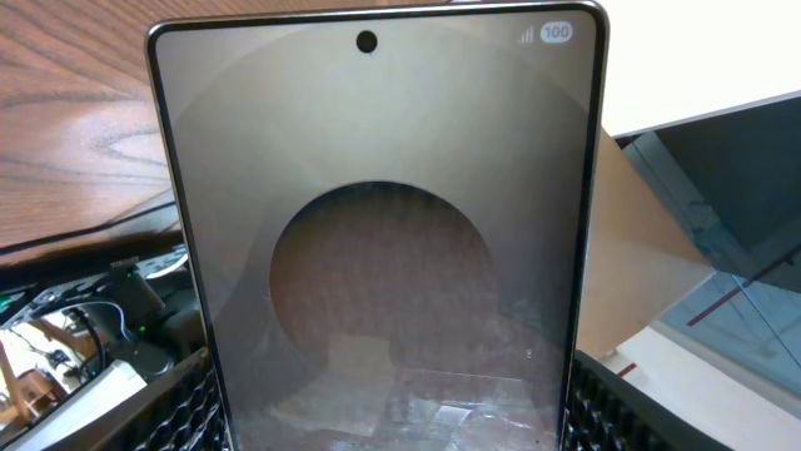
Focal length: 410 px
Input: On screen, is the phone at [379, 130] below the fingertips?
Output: No.
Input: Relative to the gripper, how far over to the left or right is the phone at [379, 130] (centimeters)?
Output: I'd say 0.3 cm to the left.
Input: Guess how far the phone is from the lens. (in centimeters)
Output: About 7.2 cm from the camera.
